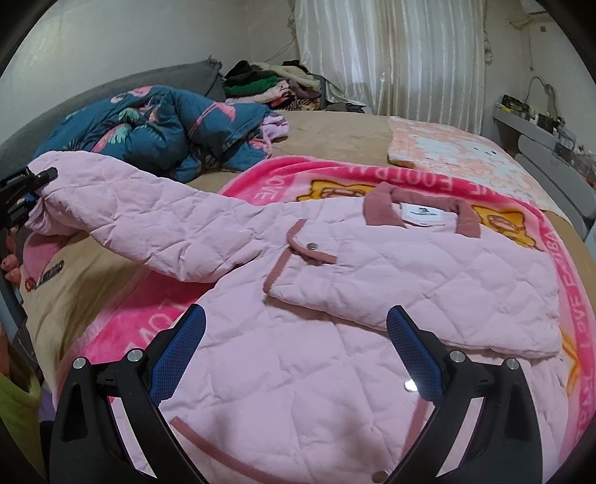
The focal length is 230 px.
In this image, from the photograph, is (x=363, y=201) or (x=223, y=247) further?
(x=363, y=201)

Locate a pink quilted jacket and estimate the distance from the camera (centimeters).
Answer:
(335, 305), 23.5 centimeters

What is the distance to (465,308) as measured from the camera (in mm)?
193

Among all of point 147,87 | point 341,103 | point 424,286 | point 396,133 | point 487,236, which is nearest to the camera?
point 424,286

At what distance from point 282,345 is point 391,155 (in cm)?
65.7

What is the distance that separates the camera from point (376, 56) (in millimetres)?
1677

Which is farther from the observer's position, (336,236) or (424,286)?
(336,236)

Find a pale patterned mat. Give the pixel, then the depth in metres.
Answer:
[447,148], 0.778 metres

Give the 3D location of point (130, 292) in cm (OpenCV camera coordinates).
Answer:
(-31.2, 8.9, 33.9)

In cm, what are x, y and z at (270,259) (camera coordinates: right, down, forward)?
(-3.6, 2.2, 32.5)

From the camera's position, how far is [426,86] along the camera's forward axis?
171.5 centimetres

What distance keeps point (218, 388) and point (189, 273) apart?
0.537ft

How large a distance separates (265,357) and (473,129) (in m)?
2.920

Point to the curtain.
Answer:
[390,52]

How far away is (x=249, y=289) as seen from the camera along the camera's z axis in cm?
28.7

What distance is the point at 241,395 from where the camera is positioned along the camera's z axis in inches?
7.17

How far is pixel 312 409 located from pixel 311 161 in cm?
60.7

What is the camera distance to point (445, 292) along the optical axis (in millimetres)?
215

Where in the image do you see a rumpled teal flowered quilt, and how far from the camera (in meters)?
[159, 127], 0.571 meters

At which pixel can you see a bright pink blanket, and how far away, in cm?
[282, 175], 59.2 cm

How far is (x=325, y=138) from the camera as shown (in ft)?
2.968

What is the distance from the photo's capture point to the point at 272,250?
33.8cm
